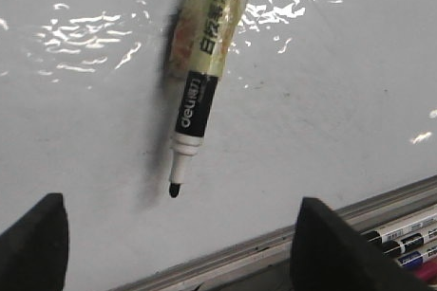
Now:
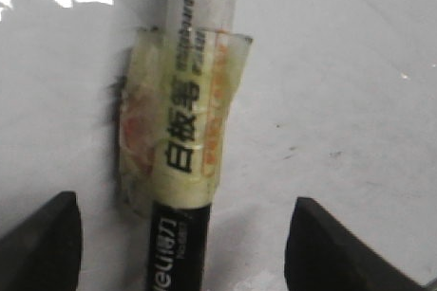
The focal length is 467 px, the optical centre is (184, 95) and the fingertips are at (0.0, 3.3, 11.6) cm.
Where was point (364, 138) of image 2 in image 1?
[305, 89]
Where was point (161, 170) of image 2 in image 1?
[196, 52]
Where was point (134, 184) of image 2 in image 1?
[178, 64]
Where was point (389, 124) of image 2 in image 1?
[321, 85]
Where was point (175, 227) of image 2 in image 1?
[199, 83]
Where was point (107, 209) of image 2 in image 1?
[156, 87]
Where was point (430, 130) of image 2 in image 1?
[347, 96]
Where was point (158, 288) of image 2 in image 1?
[184, 118]
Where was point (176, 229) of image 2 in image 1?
[200, 85]
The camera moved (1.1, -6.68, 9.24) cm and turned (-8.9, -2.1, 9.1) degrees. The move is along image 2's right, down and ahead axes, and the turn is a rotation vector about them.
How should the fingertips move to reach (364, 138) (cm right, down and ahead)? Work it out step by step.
Same point in image 1: (305, 89)
Lens distortion: small
With the camera's turn undone = (305, 89) rotated by (8.9, 2.1, -9.1) degrees = (317, -6)
Shift in y = -6 - 138 = -144 px
Pixels from centre = -6 - 95 = -101 px
Depth = (focal length × move down - pixels from centre × move ahead) / shift = (467 × (-6.68) - (-101) × 9.24) / (-144) = (-3119.56 - (-933.24)) / (-144) = -2186.32 / (-144) = 15.2 cm
Right of the camera = (x - centre x) × depth / focal length = (364 - 184) × 15.2 / 467 = 5.9 cm
Down from the camera = (y - centre y) × depth / focal length = (138 - 95) × 15.2 / 467 = 1.4 cm
From the fingertips = (right, down, depth) - fingertips = (5.9, 1.4, 15.2) - (0.0, 3.3, 11.6) = (5.9, -1.9, 3.6) cm
Between the fingers? no
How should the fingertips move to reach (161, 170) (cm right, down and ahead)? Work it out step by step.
Same point in image 1: (196, 52)
Lens distortion: small
With the camera's turn undone = (196, 52) rotated by (8.9, 2.1, -9.1) degrees = (201, -25)
Shift in y = -25 - 170 = -195 px
Pixels from centre = -25 - 95 = -120 px
Depth = (focal length × move down - pixels from centre × move ahead) / shift = (467 × (-6.68) - (-120) × 9.24) / (-195) = (-3119.56 - (-1108.8)) / (-195) = -2010.76 / (-195) = 10.3 cm
Right of the camera = (x - centre x) × depth / focal length = (161 - 184) × 10.3 / 467 = -0.5 cm
Down from the camera = (y - centre y) × depth / focal length = (170 - 95) × 10.3 / 467 = 1.7 cm
From the fingertips = (right, down, depth) - fingertips = (-0.5, 1.7, 10.3) - (0.0, 3.3, 11.6) = (-0.5, -1.6, -1.3) cm
Between the fingers? no
